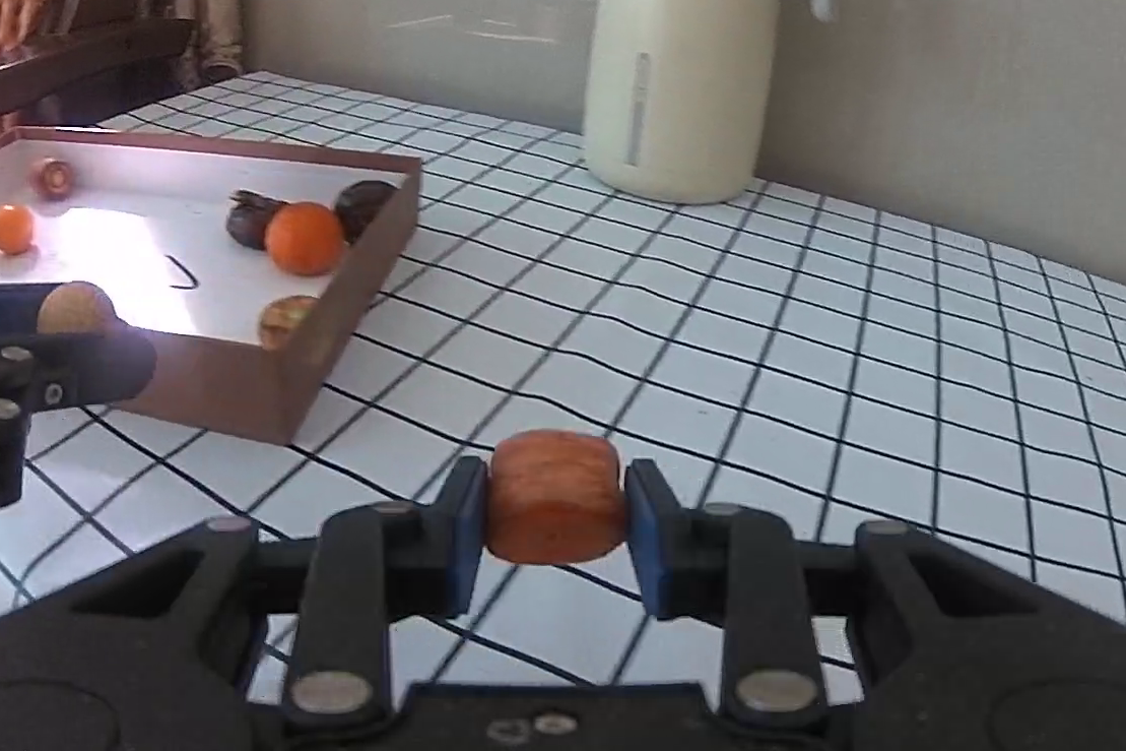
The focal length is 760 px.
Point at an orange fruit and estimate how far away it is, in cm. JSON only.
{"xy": [302, 237], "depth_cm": 38.1}
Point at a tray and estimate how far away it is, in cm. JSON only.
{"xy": [138, 228], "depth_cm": 42.3}
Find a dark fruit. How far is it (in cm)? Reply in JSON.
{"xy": [363, 200], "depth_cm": 40.4}
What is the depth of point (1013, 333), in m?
0.41
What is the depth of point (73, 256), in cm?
38.6
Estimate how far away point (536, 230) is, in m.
0.48
